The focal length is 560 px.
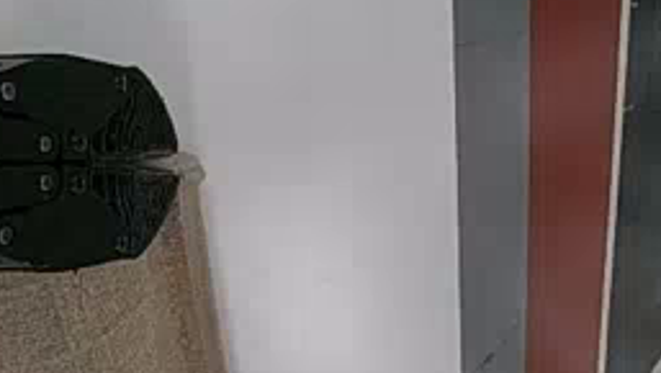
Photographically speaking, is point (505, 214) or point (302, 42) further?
point (505, 214)

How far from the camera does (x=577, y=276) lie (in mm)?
2680

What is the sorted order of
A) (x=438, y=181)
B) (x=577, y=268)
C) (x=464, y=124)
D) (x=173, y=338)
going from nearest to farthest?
(x=173, y=338) < (x=438, y=181) < (x=464, y=124) < (x=577, y=268)

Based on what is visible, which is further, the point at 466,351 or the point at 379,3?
the point at 466,351

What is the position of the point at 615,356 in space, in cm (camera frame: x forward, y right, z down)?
(333.1, 174.2, 103.6)

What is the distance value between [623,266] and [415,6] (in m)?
3.29

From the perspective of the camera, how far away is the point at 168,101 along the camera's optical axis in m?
0.26

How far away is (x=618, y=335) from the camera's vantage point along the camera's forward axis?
331.0 centimetres

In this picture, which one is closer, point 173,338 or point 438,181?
point 173,338

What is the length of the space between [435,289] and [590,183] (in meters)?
2.46

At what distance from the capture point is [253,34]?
0.28 metres

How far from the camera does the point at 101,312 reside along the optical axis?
0.833 feet

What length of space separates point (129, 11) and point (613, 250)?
3.23 metres

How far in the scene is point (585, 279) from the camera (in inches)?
108.46

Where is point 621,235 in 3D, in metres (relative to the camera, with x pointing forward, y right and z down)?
(3.024, 1.623, 0.273)

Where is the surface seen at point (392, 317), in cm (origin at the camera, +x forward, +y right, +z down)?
(40.0, 4.4, 9.3)

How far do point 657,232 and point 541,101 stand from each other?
1.97 m

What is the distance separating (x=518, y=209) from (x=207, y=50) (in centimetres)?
205.1

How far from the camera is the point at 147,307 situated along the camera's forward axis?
267 millimetres

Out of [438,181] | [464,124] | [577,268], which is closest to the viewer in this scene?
[438,181]

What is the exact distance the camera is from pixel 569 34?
2.17 metres

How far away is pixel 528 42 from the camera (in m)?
1.97

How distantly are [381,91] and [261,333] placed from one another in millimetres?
161
